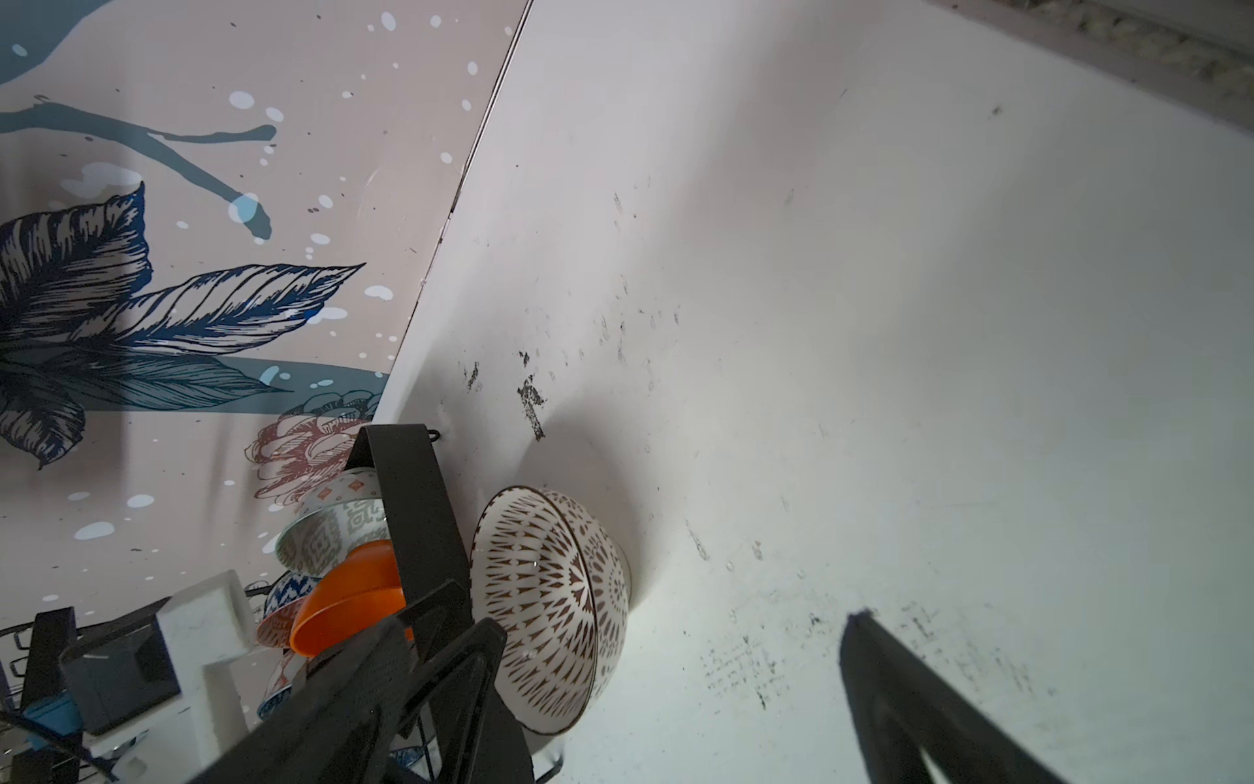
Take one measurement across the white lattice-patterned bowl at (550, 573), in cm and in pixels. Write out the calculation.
Actual size ≈ 12.1 cm
Edges: (531, 730), (560, 493)
Size in pixels = √((560 - 531)² + (730 - 493)²) = 239 px
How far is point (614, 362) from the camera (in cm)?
27.3
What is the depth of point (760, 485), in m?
0.206
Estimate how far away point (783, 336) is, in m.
0.201
